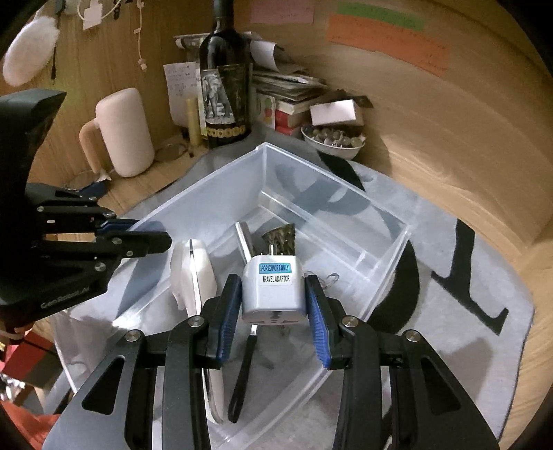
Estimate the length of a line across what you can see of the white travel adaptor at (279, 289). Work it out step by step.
True size ≈ 3.0 cm
Endpoints: (242, 290), (304, 289)
Apparent size = √((304 − 242)² + (290 − 289)²) = 62 px
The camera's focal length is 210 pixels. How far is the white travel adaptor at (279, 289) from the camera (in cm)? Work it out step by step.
Distance = focal length × true size / apparent size = 210 × 3.0 / 62 = 10.2 cm
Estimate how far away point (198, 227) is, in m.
0.197
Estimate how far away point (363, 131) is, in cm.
32.7
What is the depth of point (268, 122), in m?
0.323
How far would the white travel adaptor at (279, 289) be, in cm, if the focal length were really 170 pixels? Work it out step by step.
Distance = focal length × true size / apparent size = 170 × 3.0 / 62 = 8.2 cm
